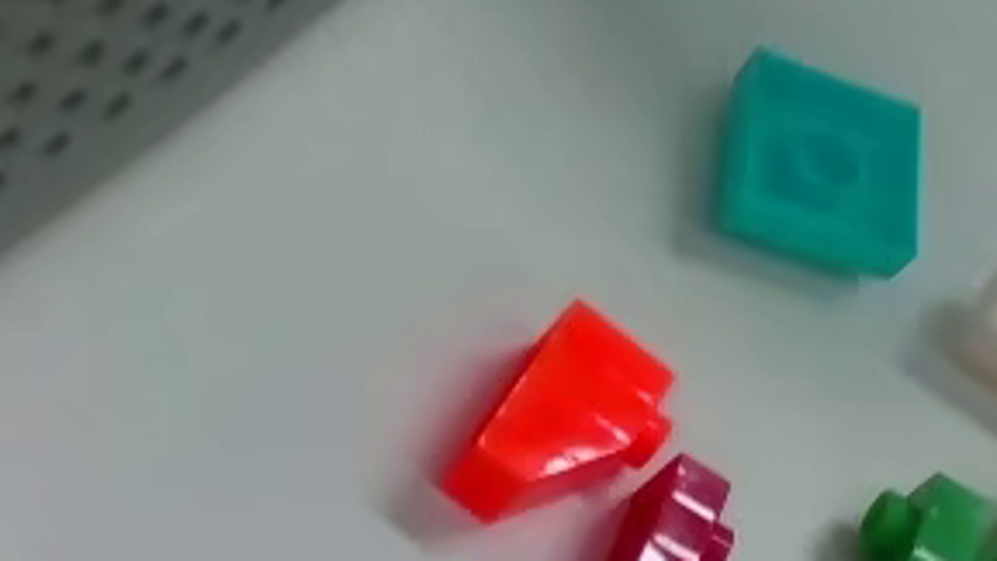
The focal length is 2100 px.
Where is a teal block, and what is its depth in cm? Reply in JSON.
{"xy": [822, 154], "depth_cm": 34.8}
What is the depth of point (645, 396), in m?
0.30
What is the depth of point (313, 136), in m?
0.32
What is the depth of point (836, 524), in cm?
32.4
